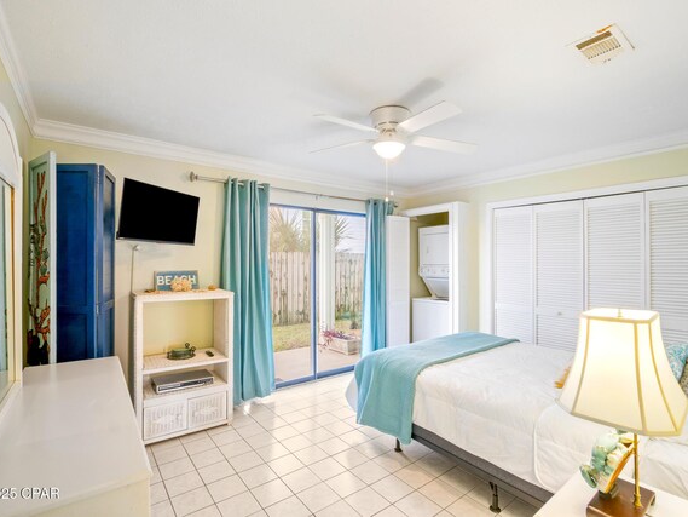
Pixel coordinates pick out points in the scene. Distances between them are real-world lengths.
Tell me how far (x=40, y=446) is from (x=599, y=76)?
10.1 feet

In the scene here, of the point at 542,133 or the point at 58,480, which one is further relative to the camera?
the point at 542,133

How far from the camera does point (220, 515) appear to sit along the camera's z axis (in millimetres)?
2141

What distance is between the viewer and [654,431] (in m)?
0.99

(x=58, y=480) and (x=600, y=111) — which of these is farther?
(x=600, y=111)

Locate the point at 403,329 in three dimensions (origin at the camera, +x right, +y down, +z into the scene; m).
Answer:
(0.84, 1.00, 4.99)

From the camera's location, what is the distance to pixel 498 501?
219 centimetres

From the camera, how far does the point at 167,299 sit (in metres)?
3.05

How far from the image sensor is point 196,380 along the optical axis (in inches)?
127

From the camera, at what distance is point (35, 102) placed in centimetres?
253

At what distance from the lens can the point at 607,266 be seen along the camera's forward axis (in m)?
3.35

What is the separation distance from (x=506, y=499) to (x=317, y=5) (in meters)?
2.90

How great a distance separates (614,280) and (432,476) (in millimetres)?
2493

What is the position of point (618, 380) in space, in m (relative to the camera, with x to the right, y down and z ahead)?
(0.83, 0.37, 1.04)

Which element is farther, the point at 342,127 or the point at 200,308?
the point at 200,308

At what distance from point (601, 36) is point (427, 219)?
385cm

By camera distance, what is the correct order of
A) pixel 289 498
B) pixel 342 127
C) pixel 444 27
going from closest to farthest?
pixel 444 27 → pixel 289 498 → pixel 342 127

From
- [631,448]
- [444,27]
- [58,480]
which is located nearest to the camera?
[58,480]

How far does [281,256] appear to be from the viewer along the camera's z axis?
4.35m

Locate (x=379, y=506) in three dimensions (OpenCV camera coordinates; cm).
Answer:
(22, 152, 218)

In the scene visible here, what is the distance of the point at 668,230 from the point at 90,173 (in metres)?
4.58

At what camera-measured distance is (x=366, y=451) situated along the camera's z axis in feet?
9.32

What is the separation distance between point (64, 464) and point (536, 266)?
13.4 feet
